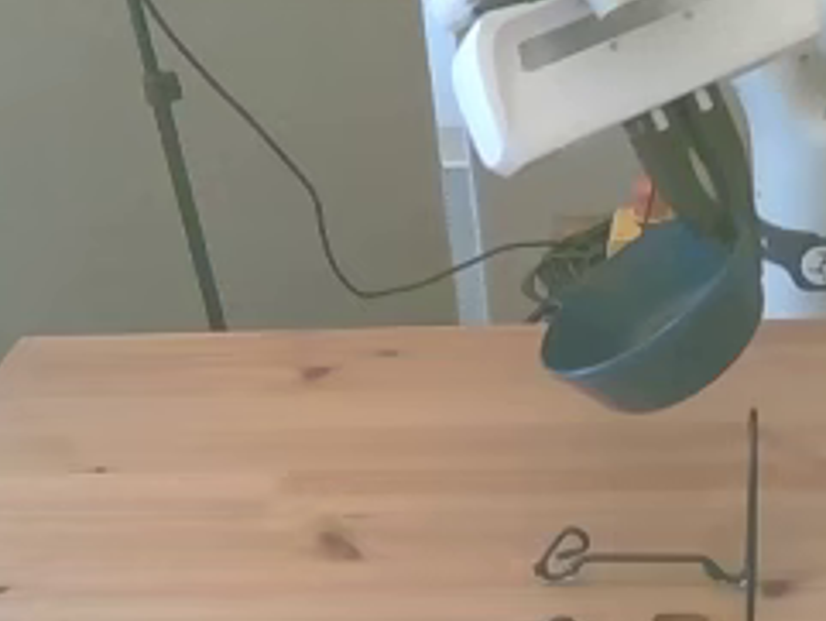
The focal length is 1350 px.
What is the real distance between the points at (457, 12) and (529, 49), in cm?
3.9
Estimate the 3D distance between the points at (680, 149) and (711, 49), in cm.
5.3
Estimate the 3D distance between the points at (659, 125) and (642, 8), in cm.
5.9
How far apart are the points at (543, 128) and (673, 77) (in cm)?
7.5
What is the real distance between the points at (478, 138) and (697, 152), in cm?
11.2
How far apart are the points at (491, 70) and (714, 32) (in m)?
0.12
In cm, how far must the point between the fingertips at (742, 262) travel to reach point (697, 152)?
6.2
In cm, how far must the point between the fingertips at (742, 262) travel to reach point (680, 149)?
6.7
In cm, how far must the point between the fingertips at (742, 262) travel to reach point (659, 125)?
8.3
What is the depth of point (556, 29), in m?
0.66
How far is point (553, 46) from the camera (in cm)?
66.1
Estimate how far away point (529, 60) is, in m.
0.66
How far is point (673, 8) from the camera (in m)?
0.68
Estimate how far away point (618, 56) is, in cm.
66.9
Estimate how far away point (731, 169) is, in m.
0.69
